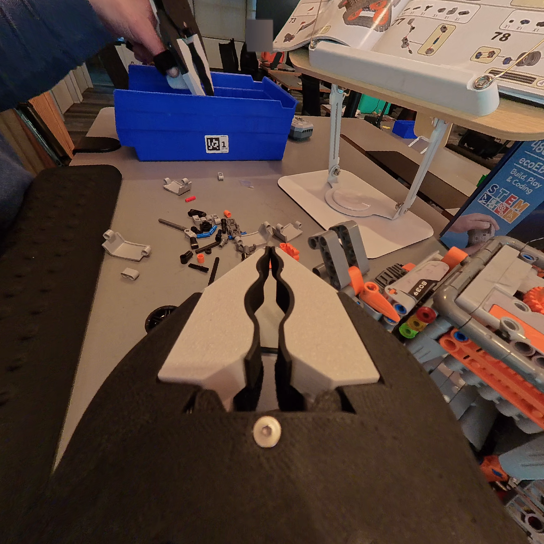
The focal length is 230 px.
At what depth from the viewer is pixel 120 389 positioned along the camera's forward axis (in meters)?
0.06

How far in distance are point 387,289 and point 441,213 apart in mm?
382

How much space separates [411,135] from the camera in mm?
2202

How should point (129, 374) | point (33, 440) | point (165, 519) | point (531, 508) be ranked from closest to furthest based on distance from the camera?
point (165, 519) → point (129, 374) → point (531, 508) → point (33, 440)

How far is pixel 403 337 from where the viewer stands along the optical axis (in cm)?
14.3

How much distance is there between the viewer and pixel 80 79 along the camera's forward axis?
3.86 meters

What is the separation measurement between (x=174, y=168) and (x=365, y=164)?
390mm

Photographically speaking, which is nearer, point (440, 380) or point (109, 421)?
point (109, 421)

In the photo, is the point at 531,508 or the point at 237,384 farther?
the point at 531,508

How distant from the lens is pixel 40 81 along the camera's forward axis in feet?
1.13

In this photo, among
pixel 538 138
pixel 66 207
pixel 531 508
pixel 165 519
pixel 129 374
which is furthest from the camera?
pixel 66 207

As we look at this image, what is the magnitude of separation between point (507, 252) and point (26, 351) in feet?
1.03

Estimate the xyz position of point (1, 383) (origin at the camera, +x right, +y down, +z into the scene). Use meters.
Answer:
(-0.169, 0.070, 0.144)

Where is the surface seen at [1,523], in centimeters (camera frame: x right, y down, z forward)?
(-12.9, 11.9, 11.0)

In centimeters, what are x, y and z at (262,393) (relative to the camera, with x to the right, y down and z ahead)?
(-0.7, 9.3, 17.8)

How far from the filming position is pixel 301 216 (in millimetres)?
347

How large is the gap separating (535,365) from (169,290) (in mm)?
247

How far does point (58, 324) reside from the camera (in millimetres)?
177

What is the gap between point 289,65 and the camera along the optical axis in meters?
4.85

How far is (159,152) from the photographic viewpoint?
0.40 metres

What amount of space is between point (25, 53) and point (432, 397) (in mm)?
564

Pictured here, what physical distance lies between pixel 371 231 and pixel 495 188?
0.14m

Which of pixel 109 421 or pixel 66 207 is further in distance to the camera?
pixel 66 207
